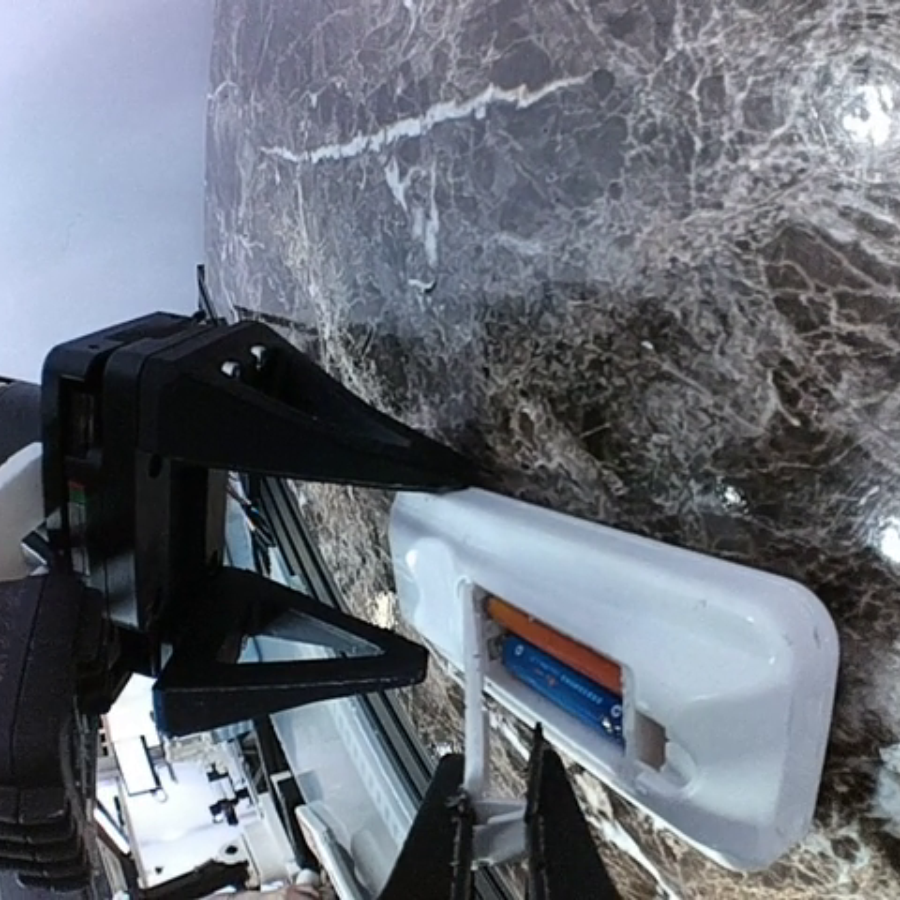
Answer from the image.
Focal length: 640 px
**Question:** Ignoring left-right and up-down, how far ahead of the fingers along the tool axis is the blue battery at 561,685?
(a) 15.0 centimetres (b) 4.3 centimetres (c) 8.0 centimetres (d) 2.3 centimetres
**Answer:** (d) 2.3 centimetres

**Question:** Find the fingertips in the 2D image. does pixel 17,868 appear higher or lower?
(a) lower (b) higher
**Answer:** (a) lower

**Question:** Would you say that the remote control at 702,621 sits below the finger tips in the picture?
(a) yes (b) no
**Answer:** (b) no

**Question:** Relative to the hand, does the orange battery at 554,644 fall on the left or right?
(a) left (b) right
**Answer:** (b) right

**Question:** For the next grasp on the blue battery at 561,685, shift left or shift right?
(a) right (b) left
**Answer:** (a) right

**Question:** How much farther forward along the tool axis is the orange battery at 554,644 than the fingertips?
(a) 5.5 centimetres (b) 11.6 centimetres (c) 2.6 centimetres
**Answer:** (c) 2.6 centimetres

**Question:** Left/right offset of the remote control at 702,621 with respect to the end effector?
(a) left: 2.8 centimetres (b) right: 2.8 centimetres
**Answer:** (b) right: 2.8 centimetres

